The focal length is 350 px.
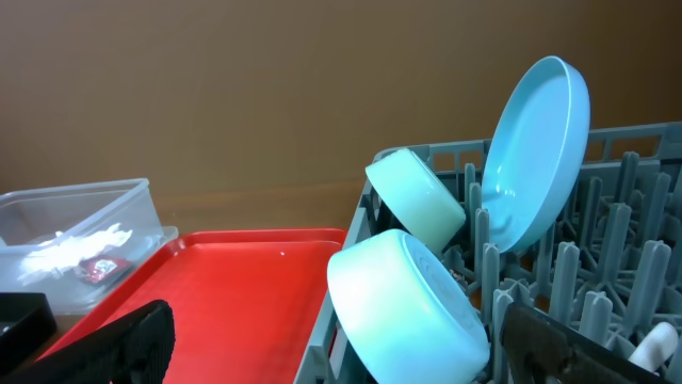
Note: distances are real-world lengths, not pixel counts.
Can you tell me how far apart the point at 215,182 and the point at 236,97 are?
0.187 meters

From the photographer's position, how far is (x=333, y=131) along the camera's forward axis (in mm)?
614

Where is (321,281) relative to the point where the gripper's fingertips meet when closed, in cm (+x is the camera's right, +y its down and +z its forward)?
(-1.9, 6.9, 30.5)

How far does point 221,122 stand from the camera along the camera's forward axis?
64.2cm

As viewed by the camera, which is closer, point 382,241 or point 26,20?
point 382,241

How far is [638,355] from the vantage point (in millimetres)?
226

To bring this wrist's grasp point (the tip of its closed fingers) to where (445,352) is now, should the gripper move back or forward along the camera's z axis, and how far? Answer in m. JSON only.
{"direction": "forward", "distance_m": 0.081}

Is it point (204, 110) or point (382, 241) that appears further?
point (204, 110)

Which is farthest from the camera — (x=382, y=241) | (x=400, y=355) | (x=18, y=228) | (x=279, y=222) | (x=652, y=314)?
(x=18, y=228)

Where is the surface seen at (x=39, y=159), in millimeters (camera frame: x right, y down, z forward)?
(-659, -70, 757)

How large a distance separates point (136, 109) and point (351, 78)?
41.9 centimetres

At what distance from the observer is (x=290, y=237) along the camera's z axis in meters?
0.485

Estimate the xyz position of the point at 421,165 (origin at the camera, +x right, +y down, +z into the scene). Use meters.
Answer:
(0.080, -0.024, 0.330)

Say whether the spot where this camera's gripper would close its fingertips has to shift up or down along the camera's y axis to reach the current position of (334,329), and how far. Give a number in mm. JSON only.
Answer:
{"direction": "down", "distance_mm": 48}

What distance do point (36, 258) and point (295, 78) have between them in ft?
1.400

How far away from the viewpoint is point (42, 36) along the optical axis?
62.5 centimetres

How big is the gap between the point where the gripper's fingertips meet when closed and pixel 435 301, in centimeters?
10.7

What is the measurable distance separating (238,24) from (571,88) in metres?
0.492

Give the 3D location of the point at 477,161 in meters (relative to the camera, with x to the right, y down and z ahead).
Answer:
(0.182, -0.038, 0.448)

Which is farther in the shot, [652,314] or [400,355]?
[652,314]

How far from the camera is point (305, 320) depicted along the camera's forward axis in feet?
1.146

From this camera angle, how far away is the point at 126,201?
1.561ft

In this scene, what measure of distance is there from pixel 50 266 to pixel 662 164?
2.334ft

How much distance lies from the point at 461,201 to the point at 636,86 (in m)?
0.325

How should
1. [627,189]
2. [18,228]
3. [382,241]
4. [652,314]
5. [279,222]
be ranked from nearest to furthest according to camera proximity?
[382,241], [652,314], [627,189], [279,222], [18,228]

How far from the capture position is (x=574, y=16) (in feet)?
1.562

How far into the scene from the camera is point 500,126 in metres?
0.397
